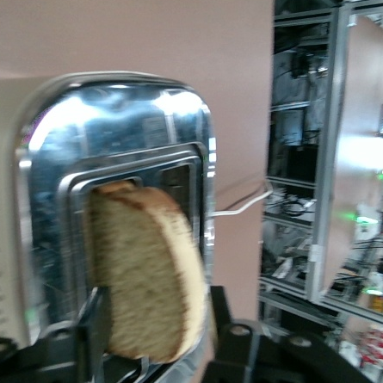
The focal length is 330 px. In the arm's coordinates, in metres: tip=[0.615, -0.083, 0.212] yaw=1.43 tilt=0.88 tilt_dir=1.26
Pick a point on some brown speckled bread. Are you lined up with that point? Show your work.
Brown speckled bread: at (146, 267)
Spot straight below the gripper: (121, 283)
Gap right in the image ≈ 0.006 m
Gap up in the image ≈ 0.012 m
Image right, in the arm's axes = (cos(yaw), sin(yaw)) = (cos(1.43), sin(1.43)) = (0.140, 0.990)
Image up, in the arm's axes = (-sin(yaw), cos(yaw)) = (-0.990, 0.140)
Move = gap right × image right + gap up × image up = 0.006 × (0.140, 0.990) + 0.012 × (-0.990, 0.140) = (-0.011, 0.008) m
New position = tip + move = (0.615, -0.083) + (-0.011, 0.008) = (0.604, -0.075) m
Distance to move = √((-0.011)² + 0.008²) = 0.014 m
Lined up (within 0.02 m)? 0.014 < 0.02, so yes
